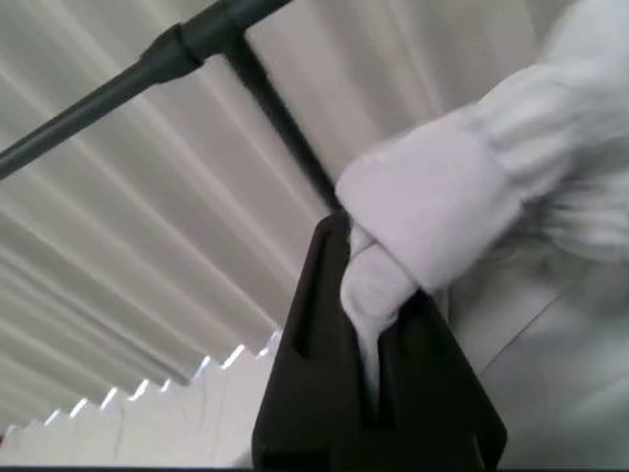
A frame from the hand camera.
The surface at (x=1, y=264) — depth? 133.1cm
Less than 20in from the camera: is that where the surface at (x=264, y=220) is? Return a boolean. false
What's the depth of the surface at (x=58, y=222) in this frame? 123.0cm
